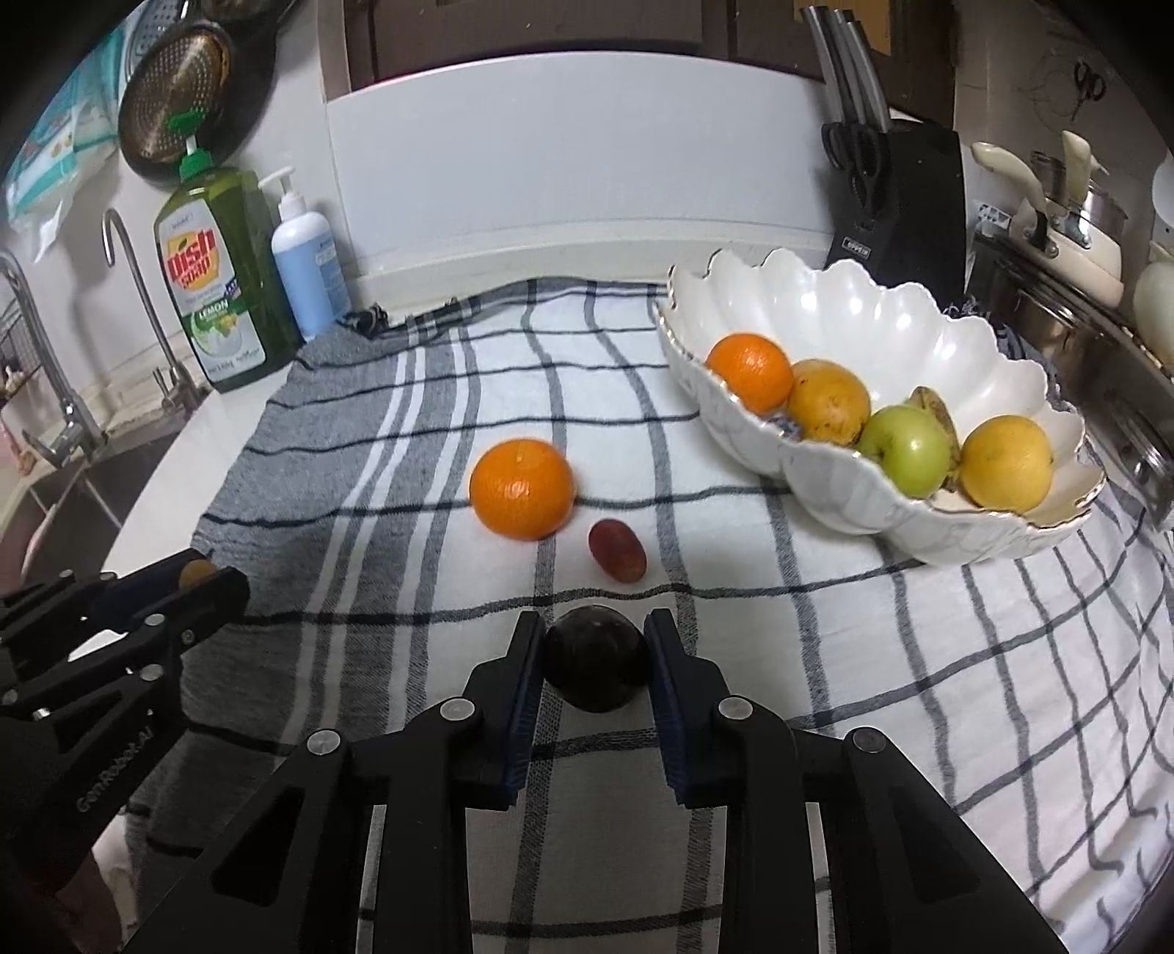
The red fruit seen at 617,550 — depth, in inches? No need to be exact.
7 in

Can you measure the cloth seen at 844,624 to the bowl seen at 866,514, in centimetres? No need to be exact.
5 cm

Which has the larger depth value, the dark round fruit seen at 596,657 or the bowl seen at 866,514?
the bowl

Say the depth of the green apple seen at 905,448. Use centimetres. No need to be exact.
17 cm

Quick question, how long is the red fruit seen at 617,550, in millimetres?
29 mm

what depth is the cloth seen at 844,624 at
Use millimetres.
163 mm

